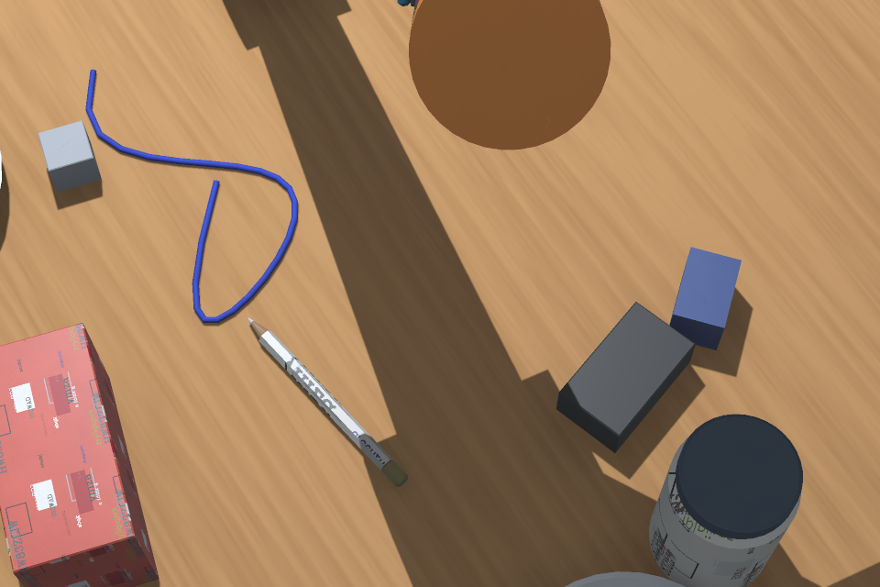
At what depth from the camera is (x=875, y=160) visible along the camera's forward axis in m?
1.005

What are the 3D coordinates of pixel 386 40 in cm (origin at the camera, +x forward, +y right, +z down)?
(104.1, -3.3, -15.5)

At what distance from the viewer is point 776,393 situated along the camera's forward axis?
0.943m

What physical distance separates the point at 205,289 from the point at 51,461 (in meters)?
0.163

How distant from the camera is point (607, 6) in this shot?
1.051 metres

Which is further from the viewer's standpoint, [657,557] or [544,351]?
[544,351]

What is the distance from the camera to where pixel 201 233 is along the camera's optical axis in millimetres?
982

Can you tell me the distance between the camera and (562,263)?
38.46 inches

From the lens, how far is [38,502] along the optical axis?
0.836 m

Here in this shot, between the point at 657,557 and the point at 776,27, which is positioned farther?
the point at 776,27

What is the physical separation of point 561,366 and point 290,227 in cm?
17.7

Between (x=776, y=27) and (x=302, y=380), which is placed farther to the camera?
(x=776, y=27)

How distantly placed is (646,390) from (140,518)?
0.277 metres

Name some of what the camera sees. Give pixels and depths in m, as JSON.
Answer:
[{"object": "pencil", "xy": [330, 405], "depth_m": 0.932}]

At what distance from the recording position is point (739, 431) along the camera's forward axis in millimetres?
814

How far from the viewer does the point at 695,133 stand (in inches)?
39.87

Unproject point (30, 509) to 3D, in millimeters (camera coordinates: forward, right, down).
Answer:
(835, -201, 106)

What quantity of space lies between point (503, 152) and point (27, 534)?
359 millimetres
